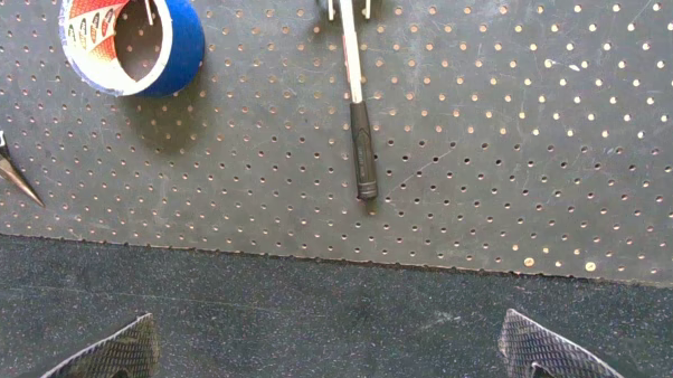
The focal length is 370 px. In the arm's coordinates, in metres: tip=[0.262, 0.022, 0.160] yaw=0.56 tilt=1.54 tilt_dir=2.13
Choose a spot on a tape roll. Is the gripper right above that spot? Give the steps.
Tape roll: at (183, 32)
Where the gripper would land: below the image
Gap right in the image ≈ -0.116 m
Gap up in the image ≈ 0.235 m
Image right, in the arm's axes = (cos(yaw), sin(yaw)) = (cos(0.56), sin(0.56)) = (0.847, 0.531)
Image up, in the arm's axes = (-sin(yaw), cos(yaw)) = (-0.531, 0.847)
Move = gap right * image right + gap up * image up = -0.116 * (0.847, 0.531) + 0.235 * (-0.531, 0.847) = (-0.223, 0.137) m
Target = tip + move = (0.262, 0.022) + (-0.223, 0.137) = (0.039, 0.159) m
Length of the move = sqrt((-0.223)^2 + 0.137^2) = 0.262 m
Lined up (within 0.02 m)? 0.262 >= 0.02, so no
